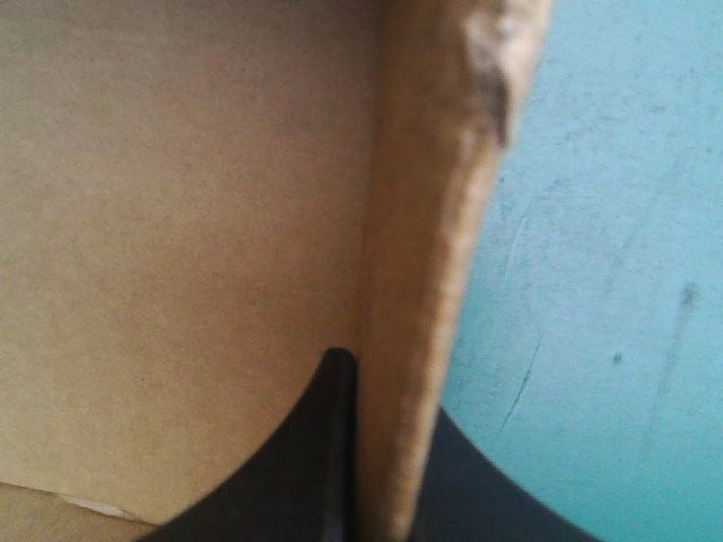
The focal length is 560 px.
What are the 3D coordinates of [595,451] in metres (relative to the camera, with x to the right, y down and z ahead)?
(0.097, 0.085, 0.232)

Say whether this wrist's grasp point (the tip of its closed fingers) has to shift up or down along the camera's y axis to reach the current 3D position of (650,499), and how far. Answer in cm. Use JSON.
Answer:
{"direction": "down", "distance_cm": 7.3}

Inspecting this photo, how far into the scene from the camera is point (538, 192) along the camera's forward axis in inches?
8.98

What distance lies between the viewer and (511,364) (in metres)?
0.23

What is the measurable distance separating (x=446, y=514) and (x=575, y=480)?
0.20 m

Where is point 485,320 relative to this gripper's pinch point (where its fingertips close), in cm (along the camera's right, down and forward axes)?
(5.1, -0.1, 11.0)

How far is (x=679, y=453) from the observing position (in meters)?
0.23

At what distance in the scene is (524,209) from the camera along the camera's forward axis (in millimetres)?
229

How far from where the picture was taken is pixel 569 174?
0.23 m

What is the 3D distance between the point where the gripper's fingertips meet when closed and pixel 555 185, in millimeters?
142

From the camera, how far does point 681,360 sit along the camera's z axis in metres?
0.23

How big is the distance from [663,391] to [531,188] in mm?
99

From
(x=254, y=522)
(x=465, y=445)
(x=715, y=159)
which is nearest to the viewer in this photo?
(x=254, y=522)

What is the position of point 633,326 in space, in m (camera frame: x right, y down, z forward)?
(0.111, 0.033, 0.228)

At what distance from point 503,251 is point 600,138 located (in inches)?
2.32

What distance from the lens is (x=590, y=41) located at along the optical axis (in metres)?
0.22

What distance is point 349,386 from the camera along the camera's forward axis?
102 mm

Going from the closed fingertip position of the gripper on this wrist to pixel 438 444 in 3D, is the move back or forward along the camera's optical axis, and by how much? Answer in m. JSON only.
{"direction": "back", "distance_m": 0.038}

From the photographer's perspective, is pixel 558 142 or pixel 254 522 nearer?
pixel 254 522

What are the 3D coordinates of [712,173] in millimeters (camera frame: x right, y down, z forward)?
(140, -28, 223)

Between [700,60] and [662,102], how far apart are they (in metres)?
0.02

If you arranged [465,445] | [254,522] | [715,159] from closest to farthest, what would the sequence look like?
[254,522] → [465,445] → [715,159]

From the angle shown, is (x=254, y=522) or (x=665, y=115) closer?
(x=254, y=522)

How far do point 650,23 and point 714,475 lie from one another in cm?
18.5

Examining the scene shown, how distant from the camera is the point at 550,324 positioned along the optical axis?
0.23 meters

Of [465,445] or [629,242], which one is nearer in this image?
[465,445]

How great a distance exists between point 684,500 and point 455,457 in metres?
0.21
